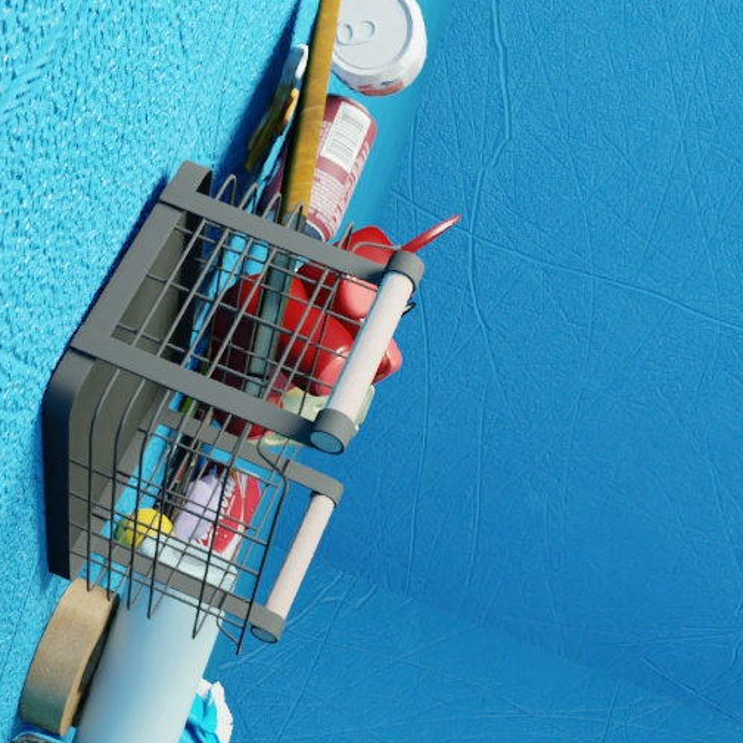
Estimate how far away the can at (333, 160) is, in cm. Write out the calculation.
Edges: (372, 117), (308, 224)
Physical size ≈ 9.7 cm
Apparent size = √((372 − 308)² + (224 − 117)²) = 125 px
Focal length ≈ 1350 px
Depth = focal length × physical size ÷ apparent size = 1350 × 9.7 ÷ 125 = 104.8 cm
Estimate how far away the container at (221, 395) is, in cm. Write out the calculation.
Edges: (278, 223), (122, 598)
Physical size ≈ 21.1 cm
Apparent size = √((278 − 122)² + (598 − 223)²) = 406 px
Depth = focal length × physical size ÷ apparent size = 1350 × 21.1 ÷ 406 = 70.2 cm
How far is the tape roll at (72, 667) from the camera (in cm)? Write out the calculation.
Edges: (94, 586), (39, 729)
Physical size ≈ 9.6 cm
Apparent size = √((94 − 39)² + (729 − 586)²) = 153 px
Depth = focal length × physical size ÷ apparent size = 1350 × 9.6 ÷ 153 = 84.7 cm
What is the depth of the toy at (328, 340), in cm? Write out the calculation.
Edges: (217, 425), (457, 215)
Physical size ≈ 24.0 cm
Apparent size = √((457 − 217)² + (425 − 215)²) = 319 px
Depth = focal length × physical size ÷ apparent size = 1350 × 24.0 ÷ 319 = 101.6 cm
